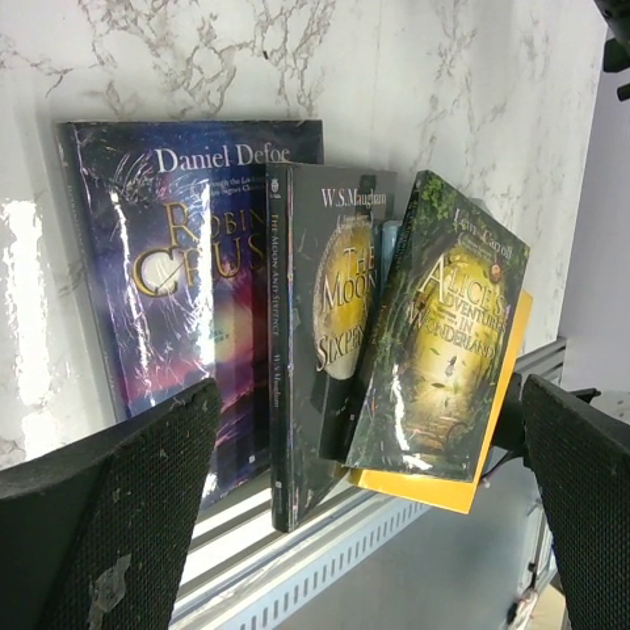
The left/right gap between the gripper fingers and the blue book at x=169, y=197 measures ninety-six millimetres to the left.
